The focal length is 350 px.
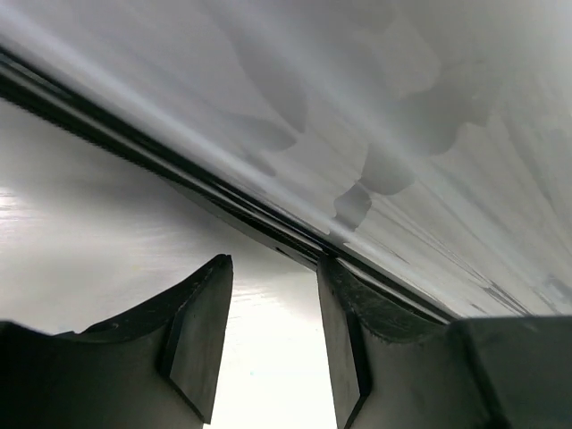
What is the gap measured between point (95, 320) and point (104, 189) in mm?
77

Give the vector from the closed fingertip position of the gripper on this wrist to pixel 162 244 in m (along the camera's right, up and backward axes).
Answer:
(-0.077, 0.000, -0.078)

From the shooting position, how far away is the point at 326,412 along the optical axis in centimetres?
31.5

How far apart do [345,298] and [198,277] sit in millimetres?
49

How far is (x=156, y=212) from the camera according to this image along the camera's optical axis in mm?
226

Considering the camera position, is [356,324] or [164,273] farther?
[164,273]

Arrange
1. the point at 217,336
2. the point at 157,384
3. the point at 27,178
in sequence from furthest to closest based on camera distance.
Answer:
the point at 27,178, the point at 217,336, the point at 157,384

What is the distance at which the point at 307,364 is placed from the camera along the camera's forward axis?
0.30 metres

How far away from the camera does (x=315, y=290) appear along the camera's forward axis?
31.5cm

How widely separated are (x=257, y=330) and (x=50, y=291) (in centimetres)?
14.4

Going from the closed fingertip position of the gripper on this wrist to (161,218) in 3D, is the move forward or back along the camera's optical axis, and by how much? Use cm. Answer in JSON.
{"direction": "forward", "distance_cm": 7.8}

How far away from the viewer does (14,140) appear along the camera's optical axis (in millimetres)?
180

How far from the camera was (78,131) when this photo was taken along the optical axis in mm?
195

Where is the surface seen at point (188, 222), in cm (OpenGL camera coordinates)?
(-6.9, -0.2, -23.9)

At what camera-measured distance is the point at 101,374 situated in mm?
53

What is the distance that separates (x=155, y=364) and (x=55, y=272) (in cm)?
15.7

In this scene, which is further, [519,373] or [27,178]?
[27,178]

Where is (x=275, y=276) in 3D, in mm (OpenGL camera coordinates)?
(-10, -47, -286)

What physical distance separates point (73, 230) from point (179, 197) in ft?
0.21

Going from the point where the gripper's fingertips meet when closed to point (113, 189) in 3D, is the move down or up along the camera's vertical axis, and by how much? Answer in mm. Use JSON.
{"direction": "up", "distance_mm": 35}

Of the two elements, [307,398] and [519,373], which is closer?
[519,373]

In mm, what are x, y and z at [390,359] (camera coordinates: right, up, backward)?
(15, -20, -50)

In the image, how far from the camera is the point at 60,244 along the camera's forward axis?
0.627 ft

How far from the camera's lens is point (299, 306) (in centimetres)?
30.2

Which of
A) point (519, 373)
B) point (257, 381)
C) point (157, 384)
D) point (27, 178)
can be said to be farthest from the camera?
point (257, 381)

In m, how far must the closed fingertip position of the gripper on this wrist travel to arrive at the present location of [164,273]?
0.11

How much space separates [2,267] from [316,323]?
0.756ft
